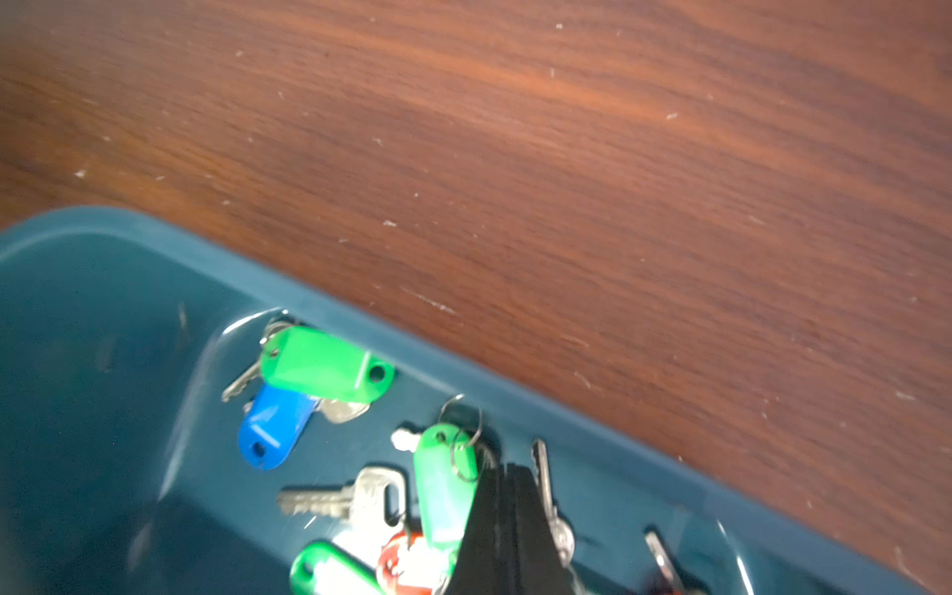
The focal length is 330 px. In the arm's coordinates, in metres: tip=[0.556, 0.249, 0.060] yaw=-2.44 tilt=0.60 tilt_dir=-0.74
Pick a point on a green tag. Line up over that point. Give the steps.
Green tag: at (325, 571)
Where the gripper would land: (496, 454)
Error right in the image: about -0.065 m
Error up in the image: about -0.043 m
Image right, in the arm's axes = (cos(yaw), sin(yaw)) = (cos(-2.44), sin(-2.44)) = (-0.764, -0.645)
Image up, in the arm's axes = (-sin(yaw), cos(yaw)) = (0.645, -0.764)
Move = error right * image right + error up * image up = -0.065 * (-0.764, -0.645) + (-0.043) * (0.645, -0.764) = (0.022, 0.075) m
Target = tip + move = (0.556, 0.249) + (0.022, 0.075) = (0.578, 0.324) m
Distance to move = sqrt(0.022^2 + 0.075^2) = 0.078 m
Lined up before the move (within 0.02 m)? 0.078 >= 0.02, so no
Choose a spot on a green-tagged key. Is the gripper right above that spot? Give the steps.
Green-tagged key: at (315, 364)
Where the gripper would land: (496, 454)
Error right in the image: about -0.067 m
Error up in the image: about 0.031 m
Image right, in the arm's axes = (cos(yaw), sin(yaw)) = (cos(-2.44), sin(-2.44)) = (-0.764, -0.645)
Image up, in the arm's axes = (-sin(yaw), cos(yaw)) = (0.645, -0.764)
Move = error right * image right + error up * image up = -0.067 * (-0.764, -0.645) + 0.031 * (0.645, -0.764) = (0.071, 0.020) m
Target = tip + move = (0.556, 0.249) + (0.071, 0.020) = (0.627, 0.269) m
Distance to move = sqrt(0.071^2 + 0.020^2) = 0.074 m
Lined up (within 0.02 m)? 0.074 >= 0.02, so no
